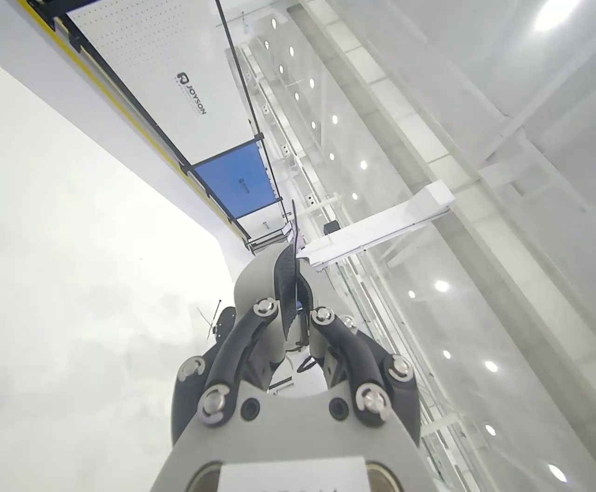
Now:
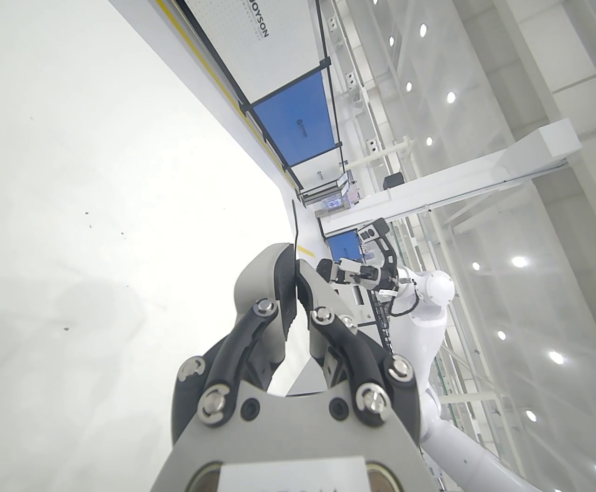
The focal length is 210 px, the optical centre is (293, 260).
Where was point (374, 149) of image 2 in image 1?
[312, 202]
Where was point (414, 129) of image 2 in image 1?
[341, 187]
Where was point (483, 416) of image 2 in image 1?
[453, 443]
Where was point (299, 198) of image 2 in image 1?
[247, 247]
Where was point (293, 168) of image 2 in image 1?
[239, 220]
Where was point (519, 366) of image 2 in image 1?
[469, 383]
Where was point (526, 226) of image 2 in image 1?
[439, 256]
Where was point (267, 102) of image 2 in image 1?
[208, 164]
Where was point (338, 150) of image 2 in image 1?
[279, 203]
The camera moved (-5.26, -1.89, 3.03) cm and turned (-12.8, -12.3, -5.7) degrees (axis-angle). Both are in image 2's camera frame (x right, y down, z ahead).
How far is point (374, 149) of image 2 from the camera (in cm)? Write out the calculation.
Same point in image 1: (312, 202)
Lens distortion: small
Corrected for the turn = (312, 202) rotated by (12.8, 12.3, 5.7) degrees = (373, 148)
Parallax in x = 373 − 374 = -1 px, too small to triangulate
Estimated depth ≈ 423.9 cm
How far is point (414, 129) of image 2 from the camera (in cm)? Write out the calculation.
Same point in image 1: (341, 187)
Lens distortion: small
Corrected for the turn = (341, 187) rotated by (12.8, 12.3, 5.7) degrees = (412, 128)
Parallax in x = 412 − 414 = -2 px, too small to triangulate
Estimated depth ≈ 415.8 cm
